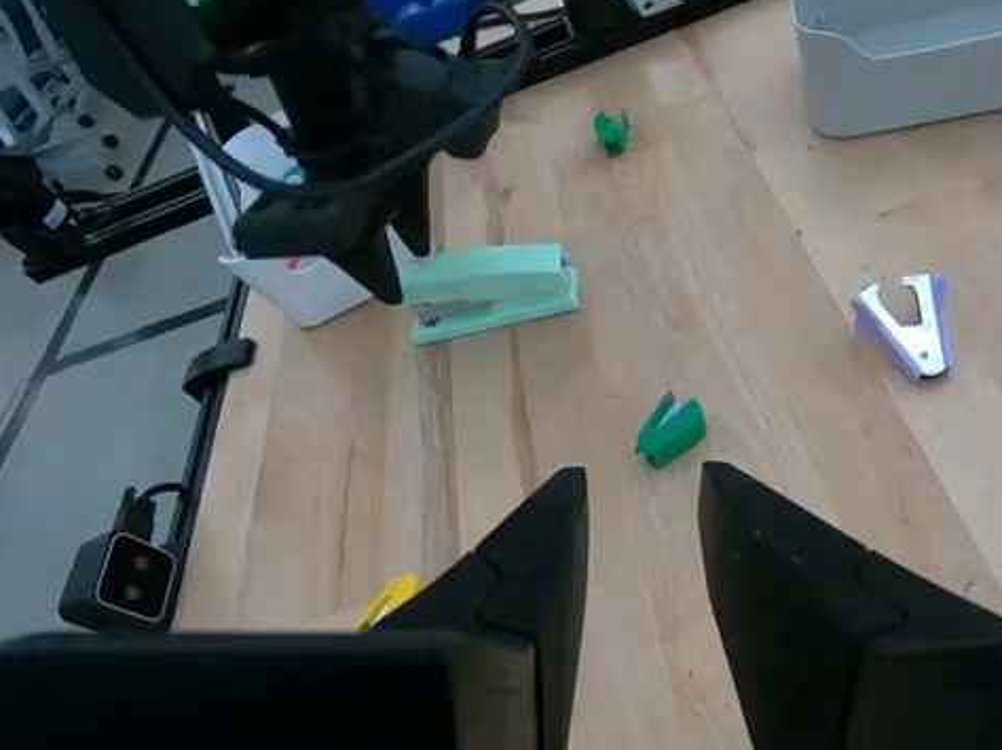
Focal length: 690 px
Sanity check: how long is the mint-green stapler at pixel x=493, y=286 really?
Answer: About 0.108 meters
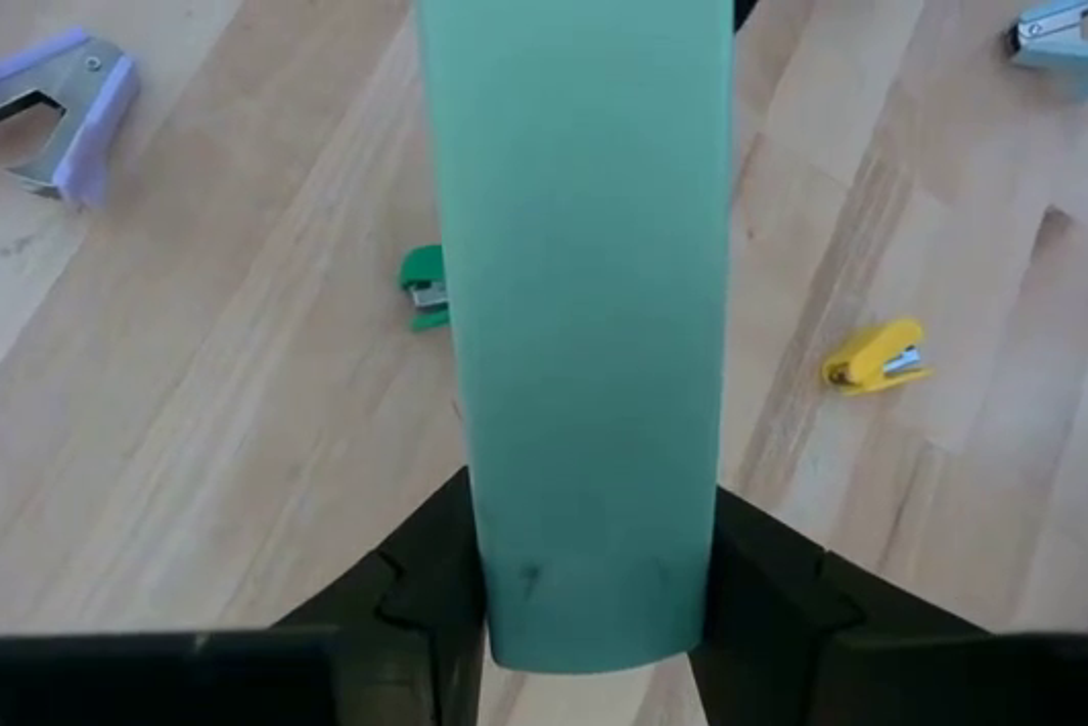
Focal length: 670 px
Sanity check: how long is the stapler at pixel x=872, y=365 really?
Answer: About 0.037 meters
